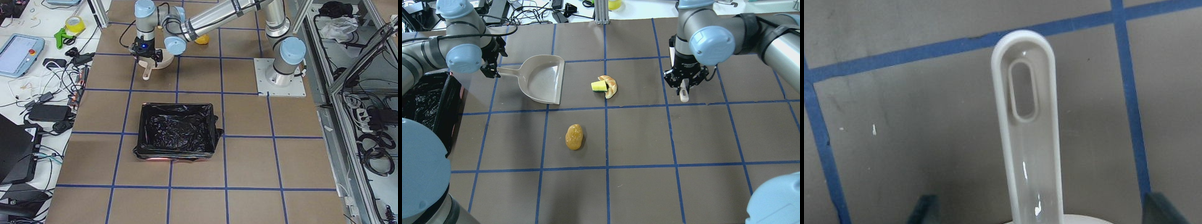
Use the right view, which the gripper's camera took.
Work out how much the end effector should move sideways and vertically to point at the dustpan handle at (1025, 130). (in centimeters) left 0.7 centimeters, up 2.3 centimeters
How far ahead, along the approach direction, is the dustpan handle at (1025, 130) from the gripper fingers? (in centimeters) 3.4 centimeters
